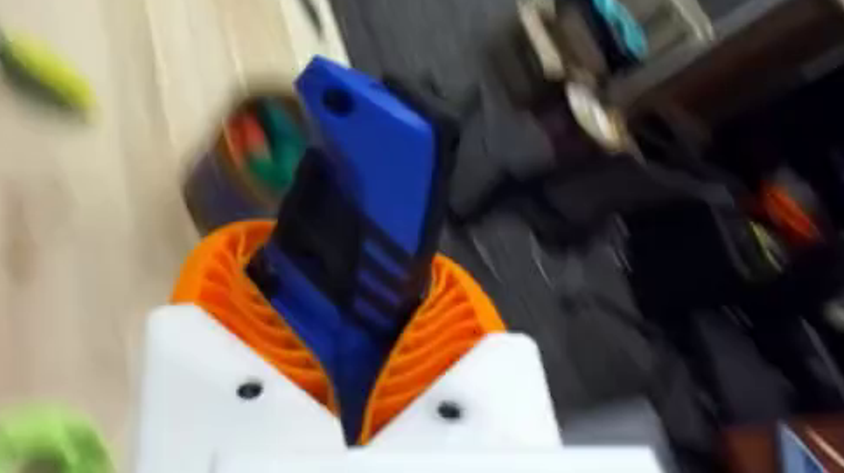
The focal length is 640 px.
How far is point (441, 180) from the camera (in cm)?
17.0
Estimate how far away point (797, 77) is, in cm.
326.2
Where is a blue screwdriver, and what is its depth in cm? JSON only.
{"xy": [357, 241], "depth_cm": 17.1}
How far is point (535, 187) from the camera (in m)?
1.536
